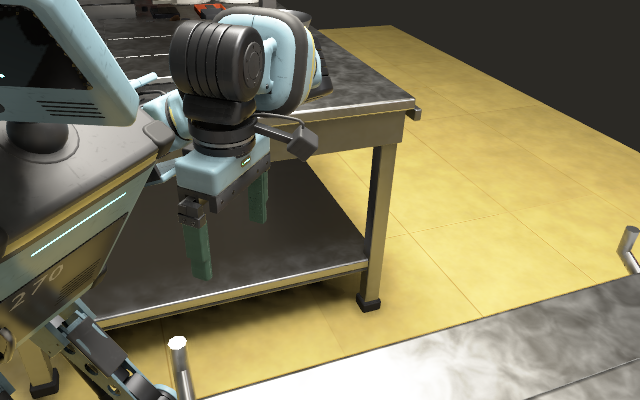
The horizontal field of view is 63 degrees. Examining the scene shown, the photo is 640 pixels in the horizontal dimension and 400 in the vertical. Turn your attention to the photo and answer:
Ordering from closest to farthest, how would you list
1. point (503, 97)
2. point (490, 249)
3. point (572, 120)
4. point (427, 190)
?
point (490, 249), point (427, 190), point (572, 120), point (503, 97)

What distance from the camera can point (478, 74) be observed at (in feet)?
15.293

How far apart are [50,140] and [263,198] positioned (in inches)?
11.02

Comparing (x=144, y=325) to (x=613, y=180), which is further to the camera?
(x=613, y=180)

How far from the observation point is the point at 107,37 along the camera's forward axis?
1941 mm

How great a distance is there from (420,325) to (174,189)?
47.61 inches

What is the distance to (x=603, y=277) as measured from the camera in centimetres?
229.5

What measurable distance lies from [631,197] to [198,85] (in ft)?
10.012

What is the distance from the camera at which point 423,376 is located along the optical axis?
2.293 ft

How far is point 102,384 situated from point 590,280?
2.021 metres

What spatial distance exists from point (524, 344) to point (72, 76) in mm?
679

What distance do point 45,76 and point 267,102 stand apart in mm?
218

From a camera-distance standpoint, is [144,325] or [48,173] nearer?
[48,173]

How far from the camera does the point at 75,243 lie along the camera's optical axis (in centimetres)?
77.1

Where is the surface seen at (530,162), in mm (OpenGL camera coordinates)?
(1310, 233, -3221)

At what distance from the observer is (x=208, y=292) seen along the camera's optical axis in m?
1.754

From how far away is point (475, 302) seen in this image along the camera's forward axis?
2132 mm

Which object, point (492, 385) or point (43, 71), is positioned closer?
point (43, 71)

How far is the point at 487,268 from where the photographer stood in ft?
7.620

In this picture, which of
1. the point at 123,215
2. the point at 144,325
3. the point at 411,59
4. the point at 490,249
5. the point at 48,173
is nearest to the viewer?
the point at 48,173

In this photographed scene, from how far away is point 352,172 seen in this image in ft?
9.968

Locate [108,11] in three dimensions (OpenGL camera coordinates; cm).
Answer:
(-93.0, 82.9, -227.6)

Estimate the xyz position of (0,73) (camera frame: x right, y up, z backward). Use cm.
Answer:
(-30.9, 12.2, -50.0)
